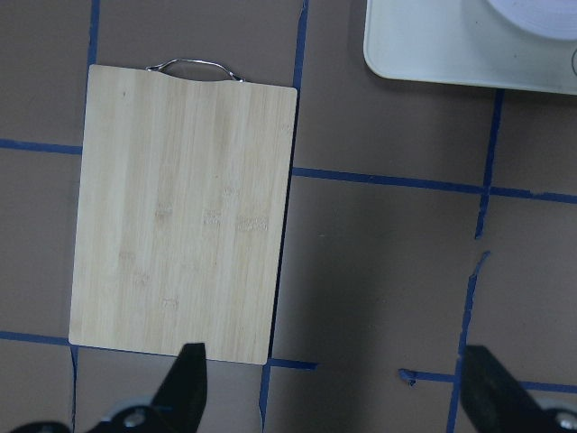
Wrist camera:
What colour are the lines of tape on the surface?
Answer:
Dark blue
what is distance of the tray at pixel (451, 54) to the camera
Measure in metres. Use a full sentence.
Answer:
The z-distance from the camera to the tray at pixel (451, 54) is 0.488 m.
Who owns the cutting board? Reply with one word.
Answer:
Unknown
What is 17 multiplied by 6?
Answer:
It's 102
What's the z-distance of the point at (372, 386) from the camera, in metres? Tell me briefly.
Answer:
The point at (372, 386) sits 0.528 m from the camera.
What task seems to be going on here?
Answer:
It isn't clear, as the gripper is open and not holding anything, though it may be about to handle kitchen items.
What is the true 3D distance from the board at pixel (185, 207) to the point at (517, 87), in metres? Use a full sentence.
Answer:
The actual distance between the board at pixel (185, 207) and the point at (517, 87) is close to 0.417 m.
